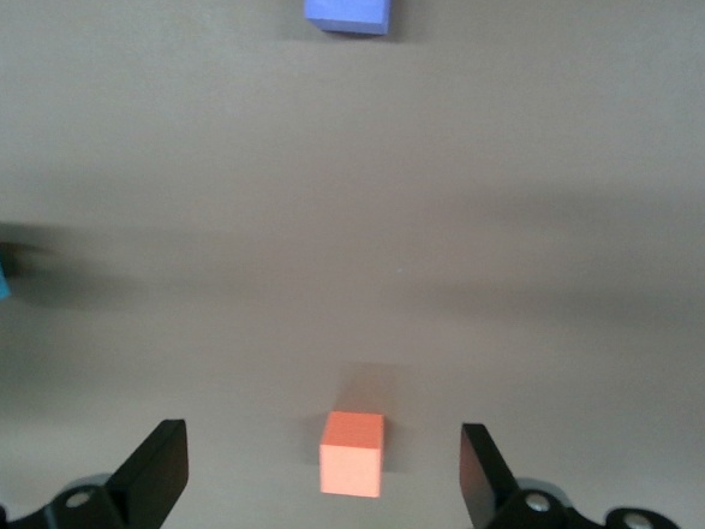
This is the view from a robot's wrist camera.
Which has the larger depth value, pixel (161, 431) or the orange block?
The orange block.
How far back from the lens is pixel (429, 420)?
20.4 inches.
